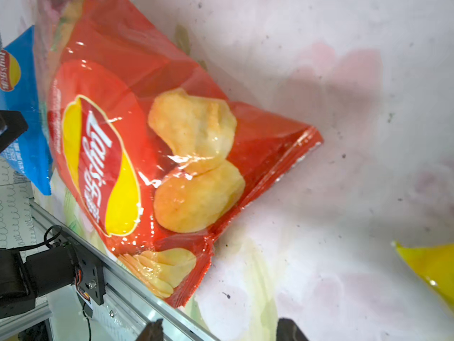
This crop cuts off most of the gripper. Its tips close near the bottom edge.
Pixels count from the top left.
* **jaw alignment to the red bag at pixel column 137, row 154:** 1.6 inches left and 2.1 inches up.
